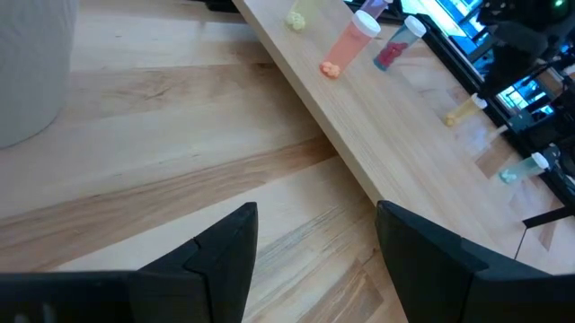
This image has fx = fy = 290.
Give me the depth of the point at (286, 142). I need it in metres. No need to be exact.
0.28m

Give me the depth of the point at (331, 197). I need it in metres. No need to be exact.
0.27m

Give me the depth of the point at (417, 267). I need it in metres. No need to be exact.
0.08m

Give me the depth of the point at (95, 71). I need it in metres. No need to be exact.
0.22m

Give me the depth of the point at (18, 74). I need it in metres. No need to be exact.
0.14m

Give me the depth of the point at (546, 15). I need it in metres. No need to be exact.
0.36m

